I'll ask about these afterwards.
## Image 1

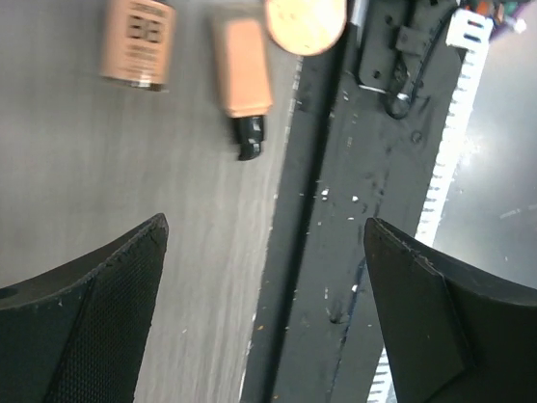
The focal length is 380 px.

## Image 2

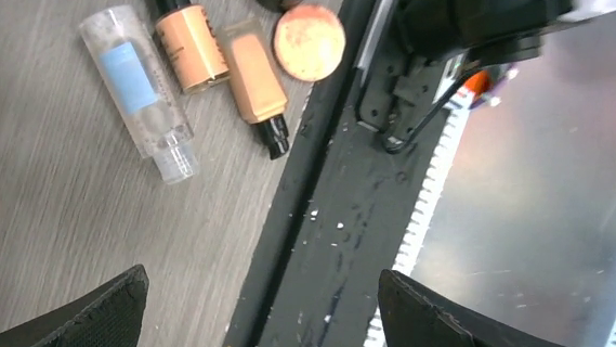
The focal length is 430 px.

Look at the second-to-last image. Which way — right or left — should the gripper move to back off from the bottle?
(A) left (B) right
(B)
